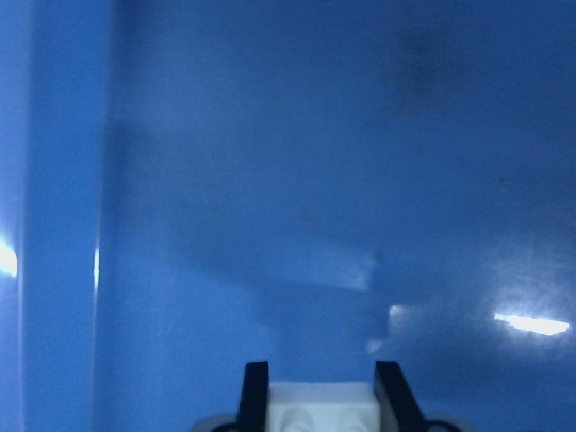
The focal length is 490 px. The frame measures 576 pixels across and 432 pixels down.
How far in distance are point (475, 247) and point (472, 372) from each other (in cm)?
4.8

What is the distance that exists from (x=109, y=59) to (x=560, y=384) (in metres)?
0.201

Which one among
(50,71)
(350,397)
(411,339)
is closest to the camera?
(350,397)

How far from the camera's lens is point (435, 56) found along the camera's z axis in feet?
0.528

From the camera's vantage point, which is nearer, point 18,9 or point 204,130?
point 18,9

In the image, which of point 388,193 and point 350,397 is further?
point 388,193

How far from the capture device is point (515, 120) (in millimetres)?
162

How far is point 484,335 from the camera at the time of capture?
0.583 feet

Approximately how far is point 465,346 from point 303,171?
8.6 cm

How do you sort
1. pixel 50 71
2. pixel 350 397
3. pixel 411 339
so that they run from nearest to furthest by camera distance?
pixel 350 397, pixel 50 71, pixel 411 339

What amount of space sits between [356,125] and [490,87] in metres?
0.045

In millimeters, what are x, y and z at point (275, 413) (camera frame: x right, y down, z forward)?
(-3, 53, 134)

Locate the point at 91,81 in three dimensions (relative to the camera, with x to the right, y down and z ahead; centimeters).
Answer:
(-7.0, -4.8, 17.5)

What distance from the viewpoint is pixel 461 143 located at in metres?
0.165

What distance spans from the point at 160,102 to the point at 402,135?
3.43 inches

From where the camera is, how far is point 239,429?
11.5 cm

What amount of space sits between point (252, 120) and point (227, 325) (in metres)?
0.079

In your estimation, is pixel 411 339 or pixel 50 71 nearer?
pixel 50 71

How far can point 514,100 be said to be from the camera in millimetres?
160

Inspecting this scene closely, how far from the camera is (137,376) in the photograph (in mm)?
203

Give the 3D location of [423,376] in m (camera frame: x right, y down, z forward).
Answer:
(0.050, 0.060, 0.184)

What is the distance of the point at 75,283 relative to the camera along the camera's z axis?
0.188 m

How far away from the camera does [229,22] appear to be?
0.553 ft
